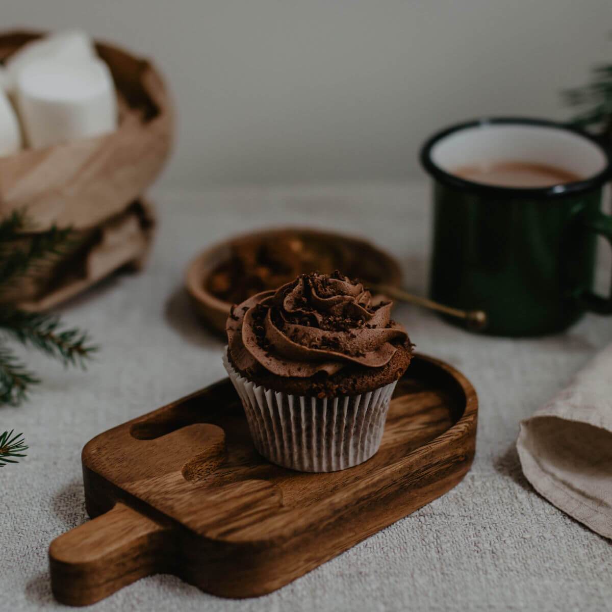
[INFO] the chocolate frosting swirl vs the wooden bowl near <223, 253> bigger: The wooden bowl
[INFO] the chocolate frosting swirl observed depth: 19.1 in
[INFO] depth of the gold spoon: 24.3 in
